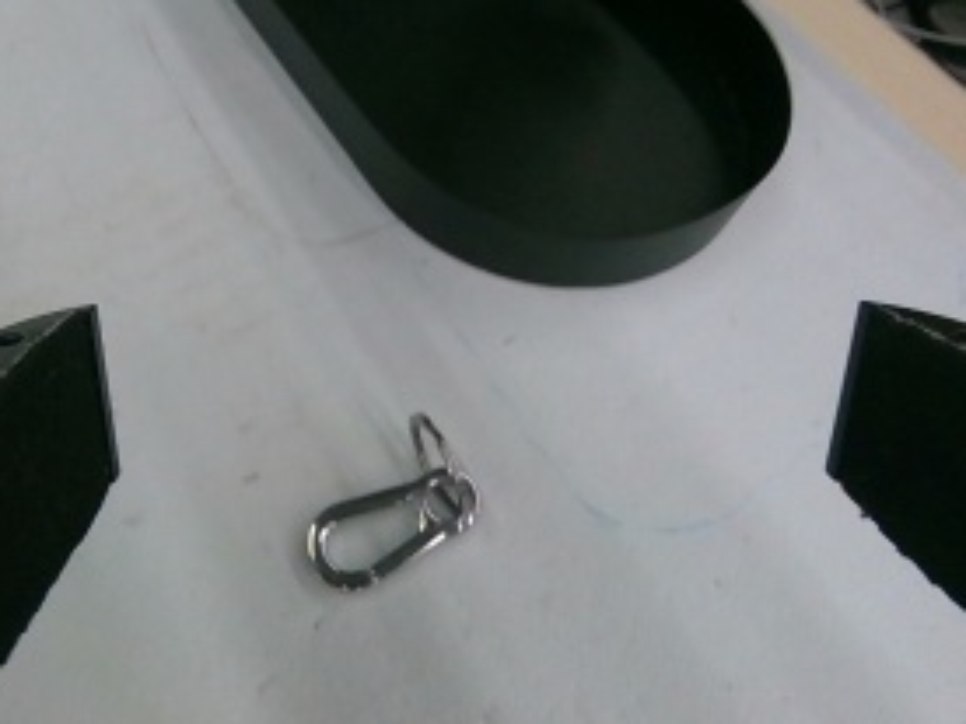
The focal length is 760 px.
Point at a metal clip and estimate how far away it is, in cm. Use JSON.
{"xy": [442, 491], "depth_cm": 21.0}
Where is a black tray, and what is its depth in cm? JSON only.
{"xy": [554, 110], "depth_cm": 28.5}
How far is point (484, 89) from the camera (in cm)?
28.7
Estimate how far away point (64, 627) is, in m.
0.191
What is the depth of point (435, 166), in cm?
26.7
